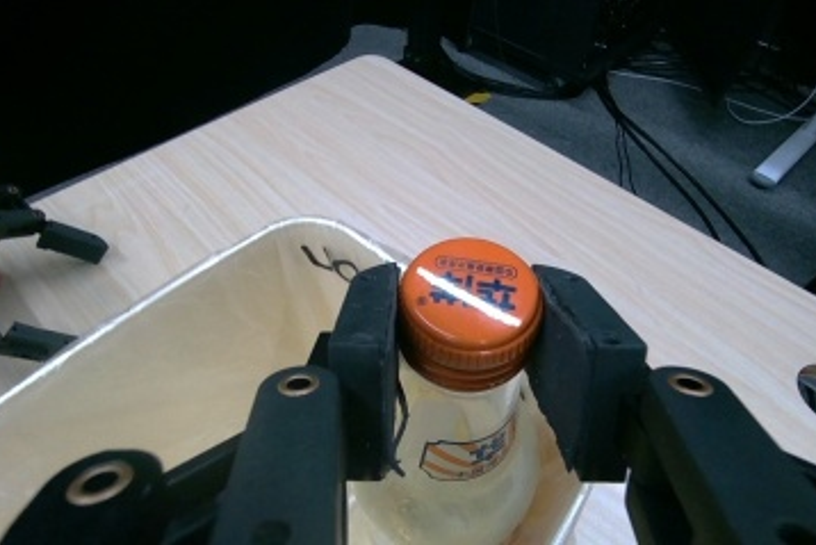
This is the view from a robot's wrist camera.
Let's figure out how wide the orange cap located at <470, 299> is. Roughly 1.0 inches.
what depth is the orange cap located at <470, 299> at Roughly 3.6 inches.
